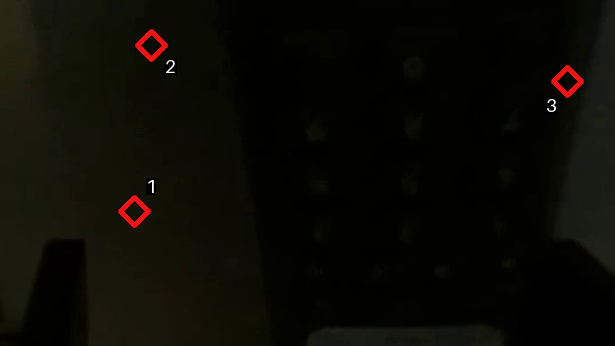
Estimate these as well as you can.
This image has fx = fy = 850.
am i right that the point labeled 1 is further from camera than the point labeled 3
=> yep
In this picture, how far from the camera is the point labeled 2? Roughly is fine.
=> 14 cm
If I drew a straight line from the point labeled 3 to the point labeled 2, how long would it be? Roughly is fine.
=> 6 cm
